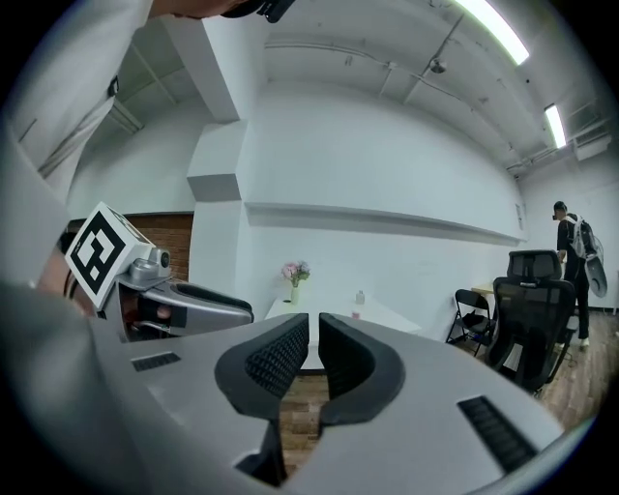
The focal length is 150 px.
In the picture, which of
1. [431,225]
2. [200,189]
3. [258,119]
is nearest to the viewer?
[200,189]

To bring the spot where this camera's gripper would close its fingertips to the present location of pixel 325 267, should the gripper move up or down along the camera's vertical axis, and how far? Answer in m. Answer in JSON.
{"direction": "down", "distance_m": 0.131}

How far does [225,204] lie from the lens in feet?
3.32

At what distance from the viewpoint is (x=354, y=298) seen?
3.891 ft

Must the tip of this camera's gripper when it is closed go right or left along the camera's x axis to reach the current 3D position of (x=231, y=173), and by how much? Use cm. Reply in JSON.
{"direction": "left", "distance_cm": 53.5}

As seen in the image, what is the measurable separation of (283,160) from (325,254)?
2.828 feet

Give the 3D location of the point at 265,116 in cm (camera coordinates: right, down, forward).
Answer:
(-44.6, -125.8, 112.0)

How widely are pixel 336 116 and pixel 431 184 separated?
46.19 inches

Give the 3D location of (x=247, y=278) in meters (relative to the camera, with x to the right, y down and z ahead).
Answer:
(-0.536, 0.282, 1.150)

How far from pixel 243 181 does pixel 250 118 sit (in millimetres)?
738

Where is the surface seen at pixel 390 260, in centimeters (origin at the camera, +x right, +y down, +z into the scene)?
(72.5, 14.0, 124.6)

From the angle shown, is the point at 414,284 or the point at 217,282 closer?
the point at 217,282

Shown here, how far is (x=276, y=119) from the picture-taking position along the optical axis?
112.2 cm

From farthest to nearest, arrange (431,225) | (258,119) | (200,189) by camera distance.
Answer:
(431,225) → (258,119) → (200,189)

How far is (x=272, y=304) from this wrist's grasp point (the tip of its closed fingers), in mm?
1181

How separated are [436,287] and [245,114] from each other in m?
2.51

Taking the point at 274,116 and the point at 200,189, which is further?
the point at 274,116

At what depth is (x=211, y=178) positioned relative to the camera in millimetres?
872

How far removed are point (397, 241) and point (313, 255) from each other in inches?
31.47

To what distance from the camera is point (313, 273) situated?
1199mm

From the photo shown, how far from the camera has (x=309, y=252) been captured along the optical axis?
1212 mm

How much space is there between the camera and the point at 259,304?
3.776 feet

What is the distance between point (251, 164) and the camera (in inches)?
42.37

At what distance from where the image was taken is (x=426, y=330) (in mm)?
1214

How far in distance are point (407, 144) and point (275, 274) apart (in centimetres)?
184.3

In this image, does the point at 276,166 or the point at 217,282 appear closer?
the point at 217,282

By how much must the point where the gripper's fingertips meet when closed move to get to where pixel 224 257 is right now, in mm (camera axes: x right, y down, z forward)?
(-627, 38, 876)
